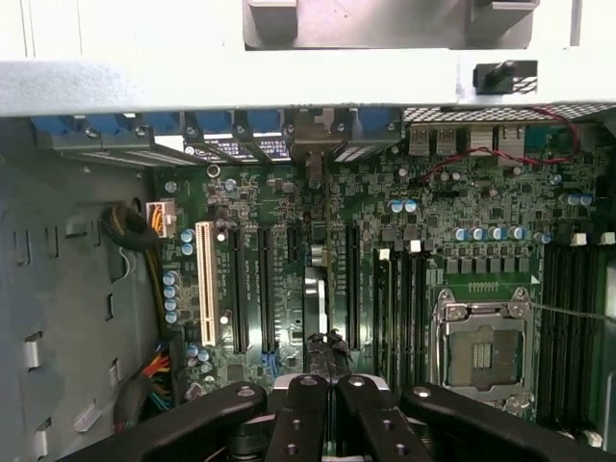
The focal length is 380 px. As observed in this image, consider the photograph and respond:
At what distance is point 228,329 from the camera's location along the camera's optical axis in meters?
0.27

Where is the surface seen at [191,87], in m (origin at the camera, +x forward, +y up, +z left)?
(0.112, 0.044, 0.034)

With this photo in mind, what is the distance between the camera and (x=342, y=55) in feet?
0.37

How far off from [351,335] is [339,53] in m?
0.21

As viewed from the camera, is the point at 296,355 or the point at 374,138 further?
the point at 296,355

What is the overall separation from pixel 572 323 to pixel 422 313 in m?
0.11

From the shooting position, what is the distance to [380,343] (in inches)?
10.82

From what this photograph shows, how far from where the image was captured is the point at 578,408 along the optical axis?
11.06 inches

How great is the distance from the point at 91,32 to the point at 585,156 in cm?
36.3

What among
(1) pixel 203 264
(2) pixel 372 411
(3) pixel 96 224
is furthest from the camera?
(1) pixel 203 264

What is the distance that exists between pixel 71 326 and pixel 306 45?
229mm

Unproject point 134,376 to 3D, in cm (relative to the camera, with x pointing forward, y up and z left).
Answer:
(22.3, -8.4, 10.2)

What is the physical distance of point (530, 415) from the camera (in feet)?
0.93

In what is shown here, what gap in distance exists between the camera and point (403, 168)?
0.25 meters

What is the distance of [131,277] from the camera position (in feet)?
0.78

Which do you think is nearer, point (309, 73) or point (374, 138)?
point (309, 73)

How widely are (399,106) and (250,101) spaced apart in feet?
0.15

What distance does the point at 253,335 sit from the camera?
27.4 centimetres

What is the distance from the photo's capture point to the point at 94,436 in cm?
19.3

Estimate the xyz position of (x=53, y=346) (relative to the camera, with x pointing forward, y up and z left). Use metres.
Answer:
(0.164, -0.048, 0.111)

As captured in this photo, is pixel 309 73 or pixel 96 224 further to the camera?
pixel 96 224

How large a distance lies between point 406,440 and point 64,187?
175 mm

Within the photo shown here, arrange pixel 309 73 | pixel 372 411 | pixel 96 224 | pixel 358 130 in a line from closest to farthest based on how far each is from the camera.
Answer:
1. pixel 372 411
2. pixel 309 73
3. pixel 358 130
4. pixel 96 224
